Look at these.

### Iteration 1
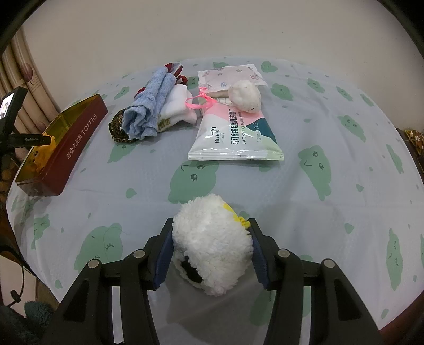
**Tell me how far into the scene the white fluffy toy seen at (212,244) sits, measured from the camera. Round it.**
9 cm


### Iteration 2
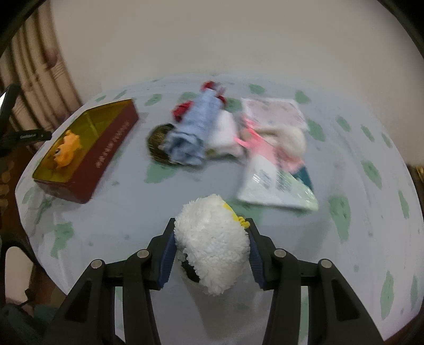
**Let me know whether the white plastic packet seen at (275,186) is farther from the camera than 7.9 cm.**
yes

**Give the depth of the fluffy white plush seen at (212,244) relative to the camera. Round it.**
9 cm

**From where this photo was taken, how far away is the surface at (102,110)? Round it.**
32 cm


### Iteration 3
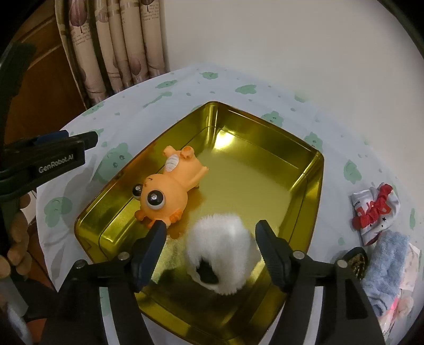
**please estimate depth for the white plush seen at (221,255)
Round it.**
11 cm


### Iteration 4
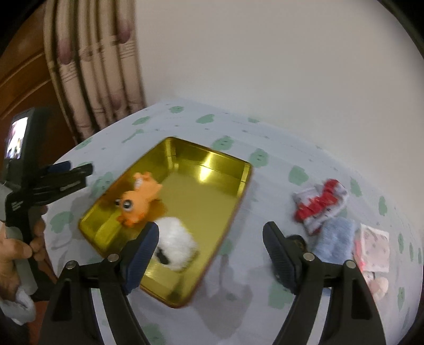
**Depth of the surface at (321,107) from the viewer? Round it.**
32 cm


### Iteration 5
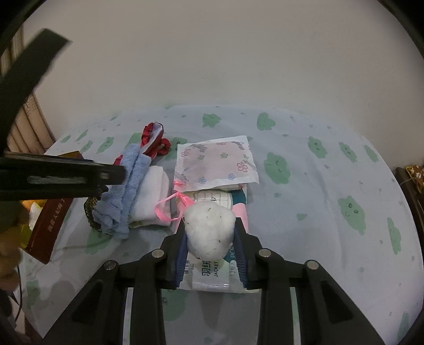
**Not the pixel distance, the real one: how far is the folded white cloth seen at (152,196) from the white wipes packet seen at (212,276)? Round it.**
11 cm

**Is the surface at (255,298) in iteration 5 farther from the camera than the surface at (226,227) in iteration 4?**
no

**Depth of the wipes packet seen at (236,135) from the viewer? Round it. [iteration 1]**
16 cm

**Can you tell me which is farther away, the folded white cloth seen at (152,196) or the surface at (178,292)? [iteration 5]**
the folded white cloth seen at (152,196)

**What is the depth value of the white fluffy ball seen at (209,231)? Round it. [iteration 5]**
10 cm

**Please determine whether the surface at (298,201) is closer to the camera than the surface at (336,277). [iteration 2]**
no

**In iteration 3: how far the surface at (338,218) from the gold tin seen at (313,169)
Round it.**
8 cm

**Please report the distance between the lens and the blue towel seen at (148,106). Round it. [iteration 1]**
17 cm

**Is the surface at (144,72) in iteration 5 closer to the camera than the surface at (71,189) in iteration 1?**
no

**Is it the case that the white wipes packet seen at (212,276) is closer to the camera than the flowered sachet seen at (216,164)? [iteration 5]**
yes

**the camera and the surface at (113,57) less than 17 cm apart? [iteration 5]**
no

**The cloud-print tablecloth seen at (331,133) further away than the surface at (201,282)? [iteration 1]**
yes

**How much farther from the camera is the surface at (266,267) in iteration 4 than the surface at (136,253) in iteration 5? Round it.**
3 cm

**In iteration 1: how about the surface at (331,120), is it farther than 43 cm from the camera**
no

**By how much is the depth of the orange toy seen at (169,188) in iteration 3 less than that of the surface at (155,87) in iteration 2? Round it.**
30 cm

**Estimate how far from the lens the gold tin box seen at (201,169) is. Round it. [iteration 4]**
32 cm

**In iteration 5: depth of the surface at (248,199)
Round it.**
21 cm

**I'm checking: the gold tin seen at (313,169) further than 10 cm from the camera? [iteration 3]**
yes

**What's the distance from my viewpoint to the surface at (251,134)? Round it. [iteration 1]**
16 cm

